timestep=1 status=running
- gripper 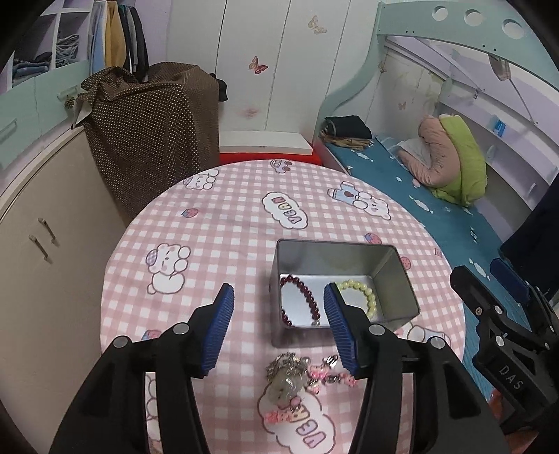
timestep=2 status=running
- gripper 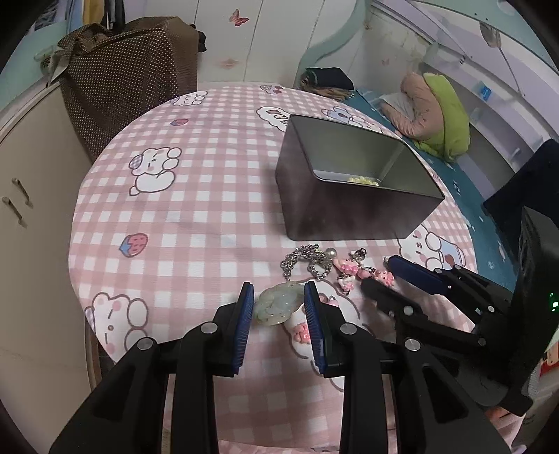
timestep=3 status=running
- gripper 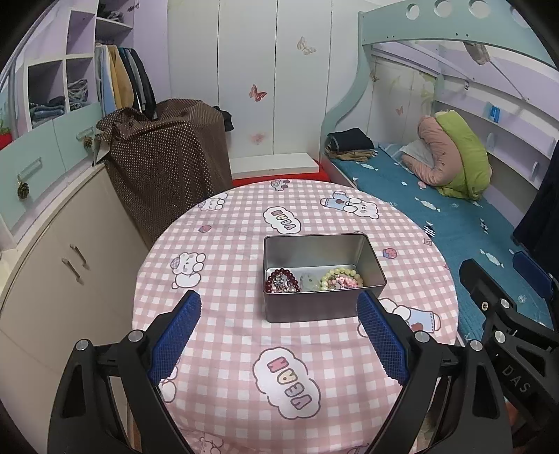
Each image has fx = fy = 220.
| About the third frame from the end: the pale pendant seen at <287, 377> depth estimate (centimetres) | 18 |
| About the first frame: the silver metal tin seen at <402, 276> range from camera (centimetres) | 21 |
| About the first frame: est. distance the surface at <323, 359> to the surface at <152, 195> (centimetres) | 93 |
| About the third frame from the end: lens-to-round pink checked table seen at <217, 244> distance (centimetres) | 29 |
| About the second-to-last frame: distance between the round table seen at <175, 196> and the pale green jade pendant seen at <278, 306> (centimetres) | 14 |
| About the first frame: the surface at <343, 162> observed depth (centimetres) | 121 |
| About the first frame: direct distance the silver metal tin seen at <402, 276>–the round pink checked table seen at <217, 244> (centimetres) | 24 |
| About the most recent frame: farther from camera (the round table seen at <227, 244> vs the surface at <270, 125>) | surface at <270, 125> |
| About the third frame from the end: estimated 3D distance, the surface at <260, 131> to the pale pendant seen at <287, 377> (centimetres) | 158 |
